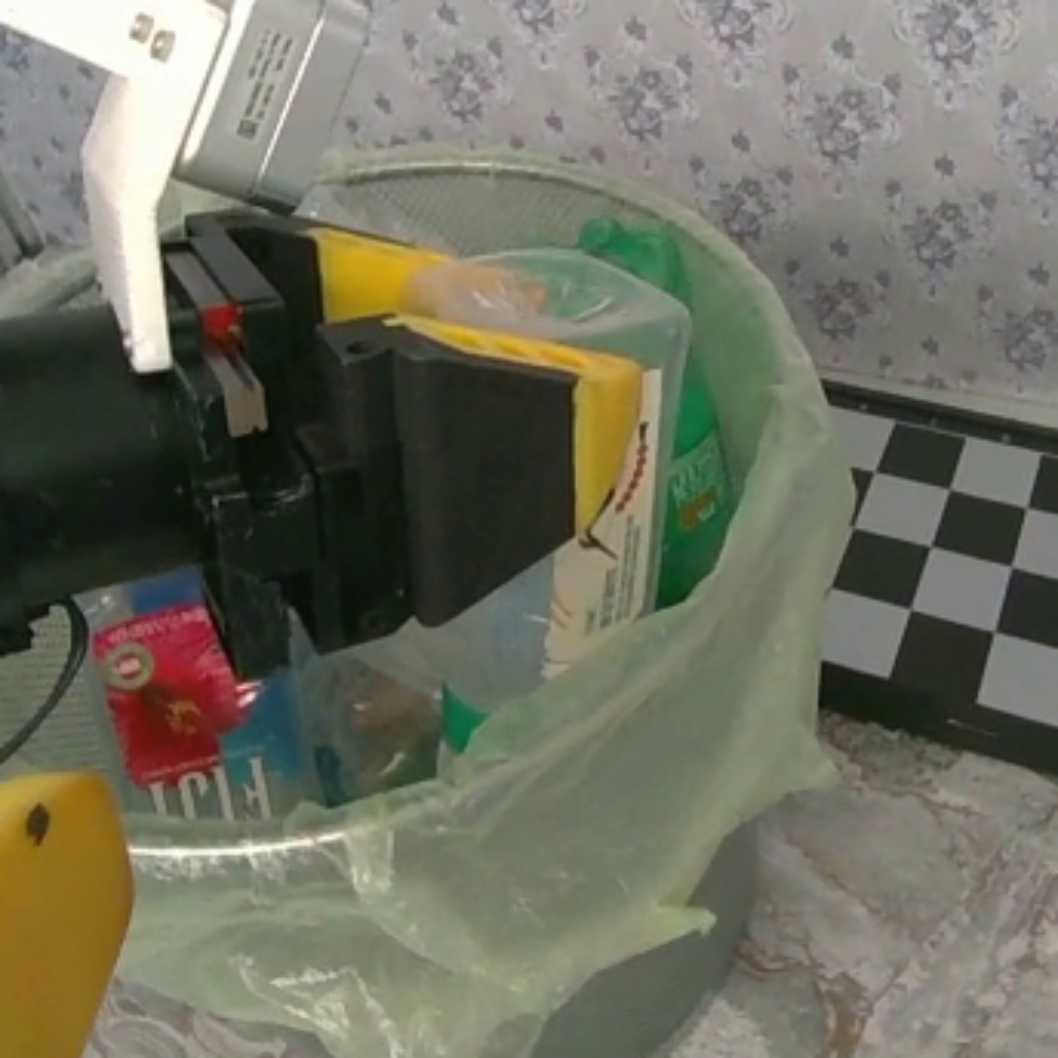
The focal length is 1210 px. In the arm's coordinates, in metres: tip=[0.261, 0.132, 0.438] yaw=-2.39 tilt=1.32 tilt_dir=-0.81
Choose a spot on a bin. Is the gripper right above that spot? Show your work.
Bin: at (490, 933)
Going straight down, the gripper lands: below the picture
Gap right in the picture ≈ -0.057 m
Gap up in the picture ≈ 0.065 m
Picture right, in the arm's axes = (cos(yaw), sin(yaw)) = (cos(-2.39), sin(-2.39)) = (-0.731, -0.683)
Picture up, in the arm's axes = (-sin(yaw), cos(yaw)) = (0.683, -0.731)
Move = gap right * picture right + gap up * picture up = -0.057 * (-0.731, -0.683) + 0.065 * (0.683, -0.731) = (0.086, -0.009) m
Goal = tip + move = (0.261, 0.132) + (0.086, -0.009) = (0.347, 0.123) m
Length of the move = sqrt(0.086^2 + (-0.009)^2) = 0.086 m
Lined up (within 0.02 m)? 0.086 >= 0.02, so no
